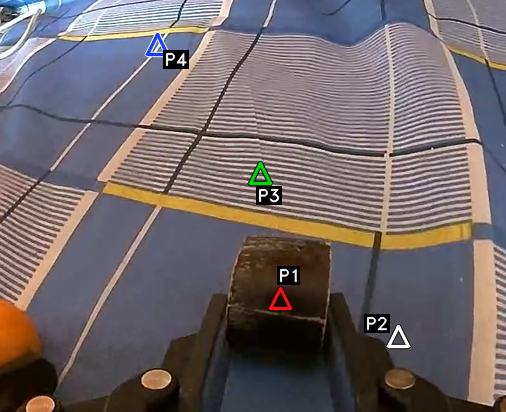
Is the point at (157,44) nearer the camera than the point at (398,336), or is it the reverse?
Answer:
Comparing how far the point at (157,44) and the point at (398,336) are from the camera, the nearer is the point at (398,336).
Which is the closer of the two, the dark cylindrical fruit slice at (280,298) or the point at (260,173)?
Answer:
Of the dark cylindrical fruit slice at (280,298) and the point at (260,173), the camera is closer to the dark cylindrical fruit slice at (280,298).
